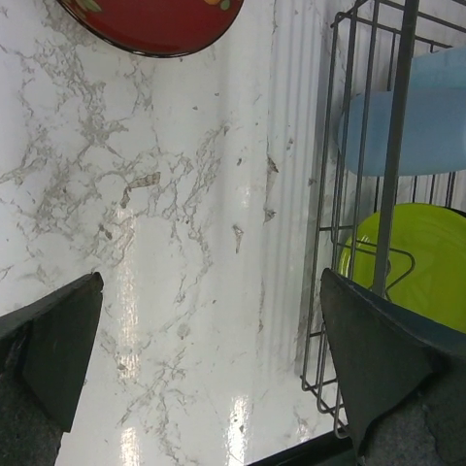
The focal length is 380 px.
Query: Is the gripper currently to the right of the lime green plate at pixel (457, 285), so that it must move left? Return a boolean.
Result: false
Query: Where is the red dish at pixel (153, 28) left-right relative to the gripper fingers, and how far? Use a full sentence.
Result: The left/right displacement of the red dish at pixel (153, 28) relative to the tool tip is 3.9 centimeters to the left.
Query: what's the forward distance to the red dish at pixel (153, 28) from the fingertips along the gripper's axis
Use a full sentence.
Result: In the pointing direction, the distance still to close between the jaws and the red dish at pixel (153, 28) is 19.1 centimeters.
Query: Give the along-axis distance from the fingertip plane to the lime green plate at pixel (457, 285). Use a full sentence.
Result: The axial distance from the jaws to the lime green plate at pixel (457, 285) is 8.6 centimeters.
